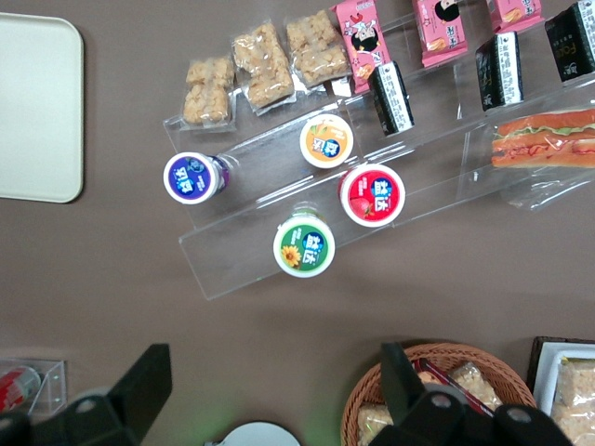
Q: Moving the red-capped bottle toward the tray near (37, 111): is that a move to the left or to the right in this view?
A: left
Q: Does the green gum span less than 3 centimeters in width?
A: no
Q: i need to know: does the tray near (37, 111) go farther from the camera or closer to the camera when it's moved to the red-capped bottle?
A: closer
